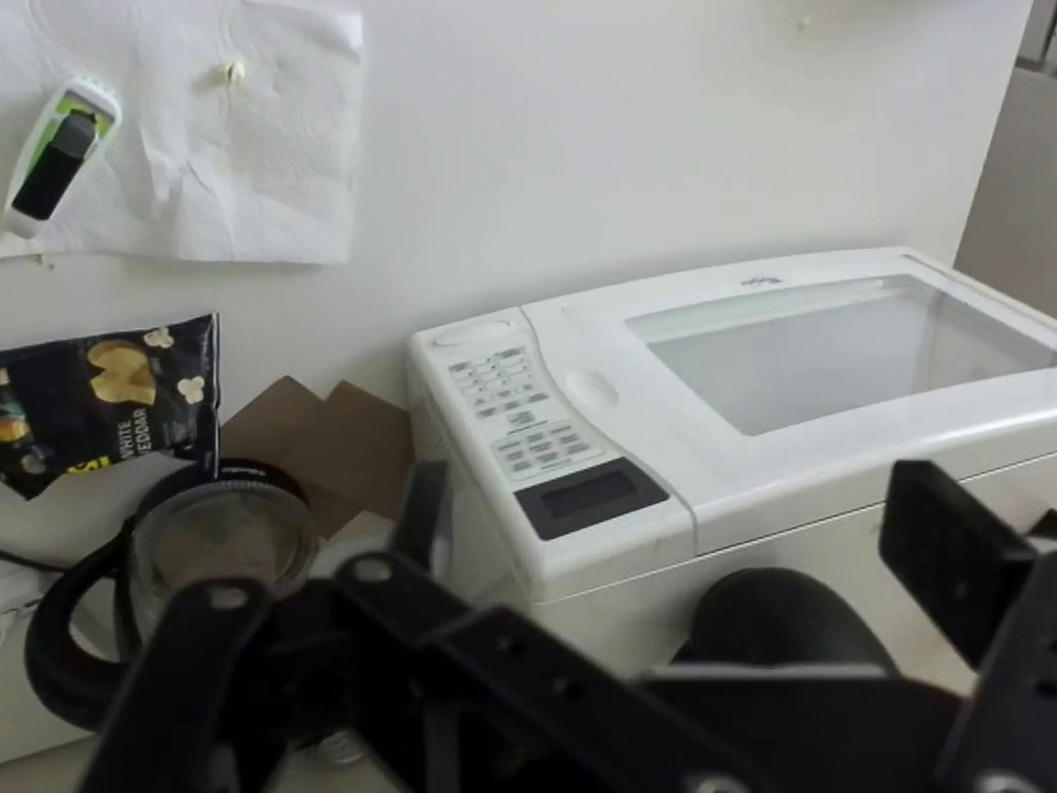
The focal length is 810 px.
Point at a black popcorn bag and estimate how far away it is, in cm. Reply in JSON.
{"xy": [73, 403], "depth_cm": 56.8}
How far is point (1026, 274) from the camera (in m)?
1.198
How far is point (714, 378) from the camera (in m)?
0.593
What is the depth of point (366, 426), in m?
0.713
